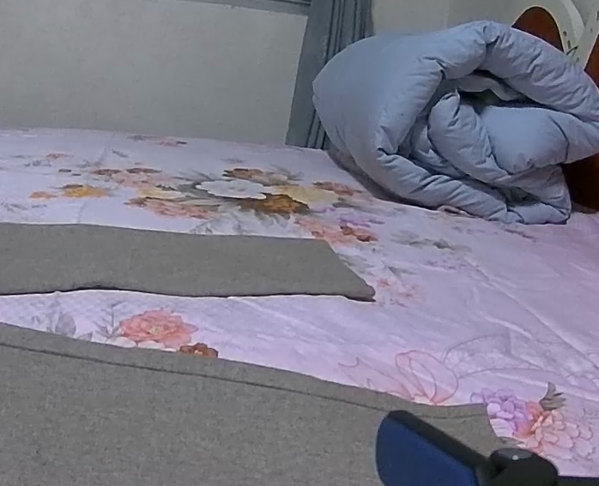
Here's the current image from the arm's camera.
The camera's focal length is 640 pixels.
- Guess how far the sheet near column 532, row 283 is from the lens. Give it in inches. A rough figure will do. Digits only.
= 31
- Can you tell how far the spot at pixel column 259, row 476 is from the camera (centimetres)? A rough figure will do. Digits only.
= 33
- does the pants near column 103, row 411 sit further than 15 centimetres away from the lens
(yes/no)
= Yes.
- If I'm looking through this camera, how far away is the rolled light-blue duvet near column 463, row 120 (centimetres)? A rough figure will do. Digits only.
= 107
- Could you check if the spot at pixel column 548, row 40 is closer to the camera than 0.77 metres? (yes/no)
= No.
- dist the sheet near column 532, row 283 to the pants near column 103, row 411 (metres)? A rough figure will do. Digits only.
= 0.60
